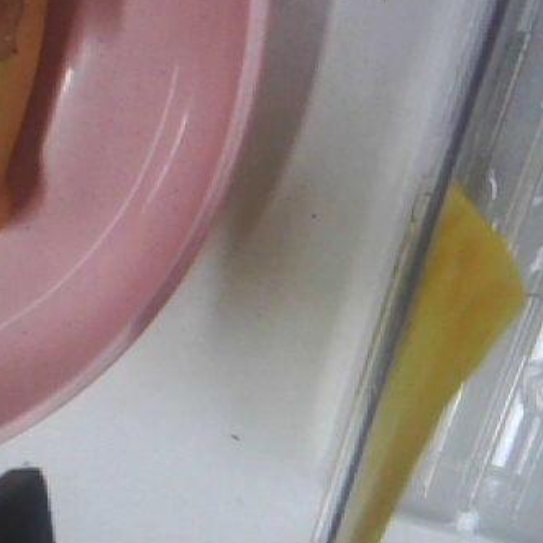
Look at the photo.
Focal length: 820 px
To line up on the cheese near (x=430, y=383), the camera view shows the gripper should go up.
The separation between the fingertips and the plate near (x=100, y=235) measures 78mm.
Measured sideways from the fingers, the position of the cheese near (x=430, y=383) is 17mm to the right.
